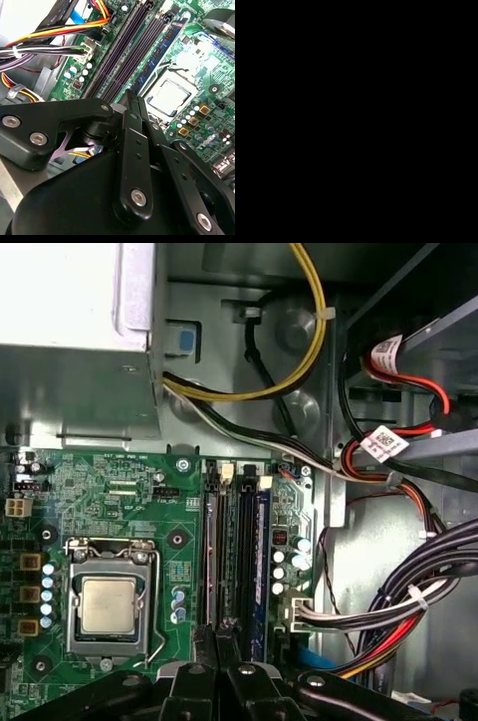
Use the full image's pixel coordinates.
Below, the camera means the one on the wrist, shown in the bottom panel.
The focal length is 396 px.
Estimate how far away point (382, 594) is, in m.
0.194
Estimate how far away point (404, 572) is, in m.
0.190
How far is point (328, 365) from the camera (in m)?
0.246
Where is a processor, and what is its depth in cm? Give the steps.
Location: (109, 607)
Edges: (107, 635), (108, 577)
Apparent size = sqrt((108 - 107)**2 + (635 - 577)**2) = 58 px
Actual size ~ 3.3 cm
Depth = focal length * actual size / apparent size = 396 * 3.3 / 58 = 22.5 cm
